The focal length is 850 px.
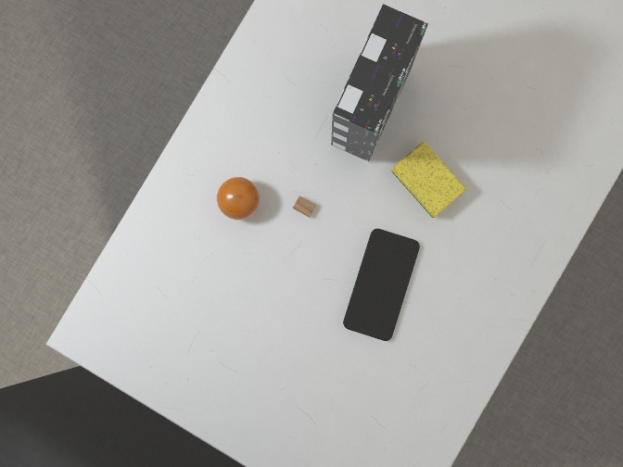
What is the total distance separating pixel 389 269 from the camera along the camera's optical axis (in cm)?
124.2

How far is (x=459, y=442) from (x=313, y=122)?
51.1 centimetres

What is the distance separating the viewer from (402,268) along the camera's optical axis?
1241 millimetres

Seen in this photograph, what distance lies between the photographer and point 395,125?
1265mm

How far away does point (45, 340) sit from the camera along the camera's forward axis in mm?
2127

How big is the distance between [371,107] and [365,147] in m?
0.126

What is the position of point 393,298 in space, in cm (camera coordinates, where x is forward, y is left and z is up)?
(123.8, -11.9, -9.5)

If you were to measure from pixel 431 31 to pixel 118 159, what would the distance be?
3.651 ft

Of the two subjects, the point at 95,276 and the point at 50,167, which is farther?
the point at 50,167

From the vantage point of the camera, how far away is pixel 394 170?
1235mm

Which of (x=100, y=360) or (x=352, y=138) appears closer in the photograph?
(x=352, y=138)

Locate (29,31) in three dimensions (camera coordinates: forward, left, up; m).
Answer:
(2.185, 0.725, 0.518)

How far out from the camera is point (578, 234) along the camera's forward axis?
124.9 centimetres

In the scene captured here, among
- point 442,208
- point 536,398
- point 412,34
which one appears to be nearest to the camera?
point 412,34

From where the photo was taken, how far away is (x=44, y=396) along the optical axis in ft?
4.202

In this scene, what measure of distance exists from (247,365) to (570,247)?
500 mm

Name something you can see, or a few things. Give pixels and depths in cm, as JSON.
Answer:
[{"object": "block", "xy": [304, 207], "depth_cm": 124.7}, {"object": "sponge", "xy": [428, 179], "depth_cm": 123.1}, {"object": "phone", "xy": [381, 284], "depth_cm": 124.0}, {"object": "box", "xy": [376, 82], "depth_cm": 104.7}]

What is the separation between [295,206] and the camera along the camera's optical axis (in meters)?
1.247
